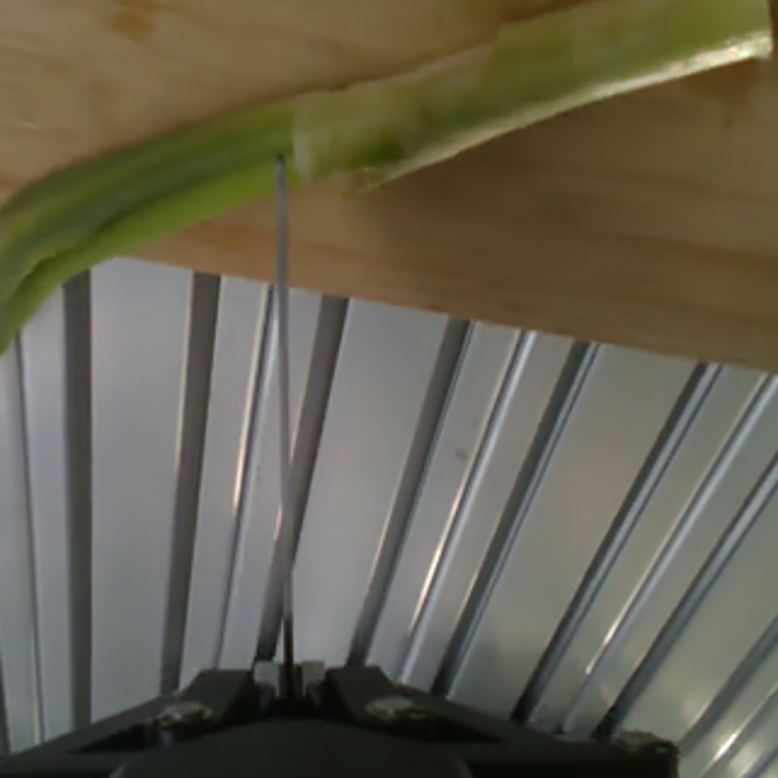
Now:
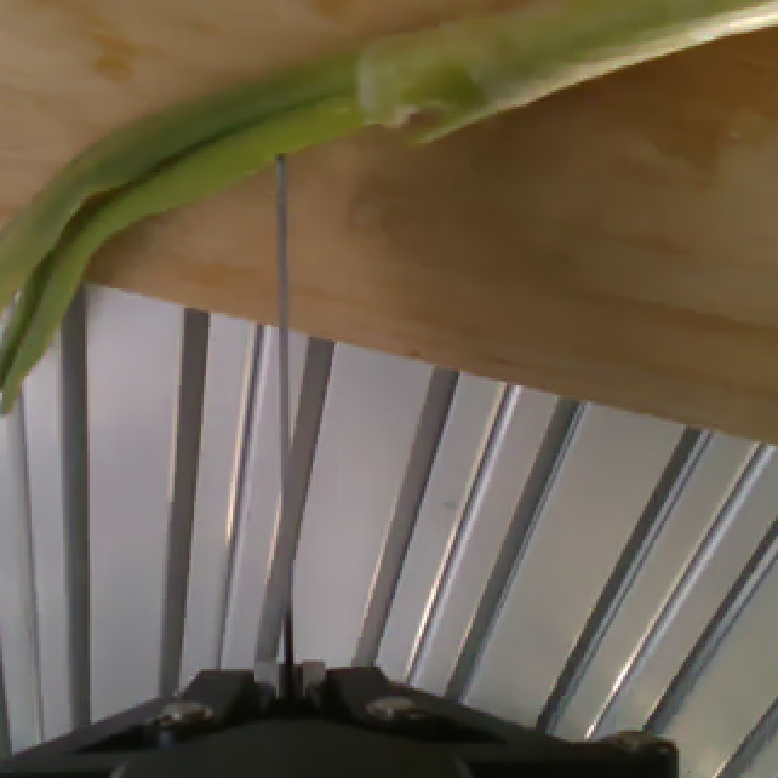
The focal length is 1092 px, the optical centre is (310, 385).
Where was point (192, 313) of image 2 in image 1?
[201, 276]
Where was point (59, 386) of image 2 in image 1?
[62, 356]
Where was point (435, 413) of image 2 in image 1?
[447, 362]
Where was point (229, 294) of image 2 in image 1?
[241, 256]
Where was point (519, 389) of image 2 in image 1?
[534, 332]
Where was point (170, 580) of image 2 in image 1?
[173, 544]
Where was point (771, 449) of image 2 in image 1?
out of view
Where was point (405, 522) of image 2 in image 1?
[414, 472]
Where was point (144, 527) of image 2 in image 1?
[147, 493]
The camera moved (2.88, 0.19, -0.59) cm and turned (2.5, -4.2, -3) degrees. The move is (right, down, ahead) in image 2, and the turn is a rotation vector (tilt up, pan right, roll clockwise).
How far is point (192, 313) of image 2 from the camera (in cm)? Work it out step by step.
Match in image 1: (201, 276)
Lens distortion: small
Corrected for the turn = (201, 276) rotated by (-2.5, 4.2, 3) degrees = (286, 321)
Parallax in x = 286 - 192 = 94 px
Pixels from centre = 286 - 310 = -24 px
Depth = (focal length * move right - pixels from centre * move ahead) / parallax = (1092 * 2.88 - (-24) * (-0.59)) / 94 = (3144.96 - 14.16) / 94 = 3130.8 / 94 = 33.3 cm
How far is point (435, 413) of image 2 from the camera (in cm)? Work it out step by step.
Match in image 1: (447, 362)
Lens distortion: small
Corrected for the turn = (447, 362) rotated by (-2.5, 4.2, 3) degrees = (529, 419)
Parallax in x = 529 - 435 = 94 px
Pixels from centre = 529 - 310 = 219 px
Depth = (focal length * move right - pixels from centre * move ahead) / parallax = (1092 * 2.88 - 219 * (-0.59)) / 94 = (3144.96 - (-129.21)) / 94 = 3274.17 / 94 = 34.8 cm
